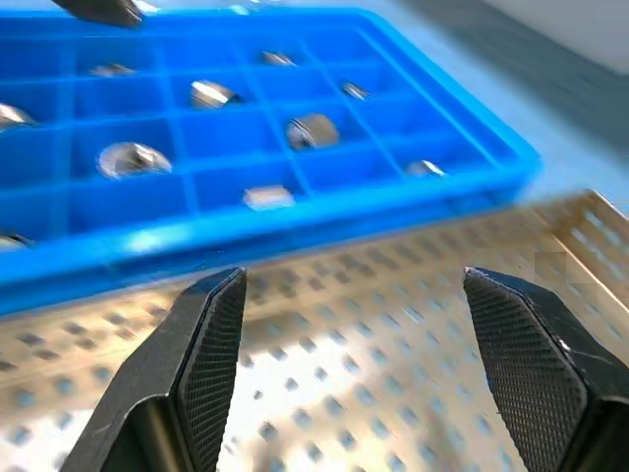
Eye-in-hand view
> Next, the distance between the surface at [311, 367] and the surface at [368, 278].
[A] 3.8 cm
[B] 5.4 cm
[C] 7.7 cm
B
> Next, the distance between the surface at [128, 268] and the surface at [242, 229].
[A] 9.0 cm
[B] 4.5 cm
B
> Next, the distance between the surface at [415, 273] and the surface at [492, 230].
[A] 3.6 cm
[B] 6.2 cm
B
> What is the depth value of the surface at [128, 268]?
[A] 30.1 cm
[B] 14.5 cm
B
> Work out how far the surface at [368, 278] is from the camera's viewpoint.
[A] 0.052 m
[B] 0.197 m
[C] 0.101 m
B
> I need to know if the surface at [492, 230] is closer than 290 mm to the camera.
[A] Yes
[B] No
A
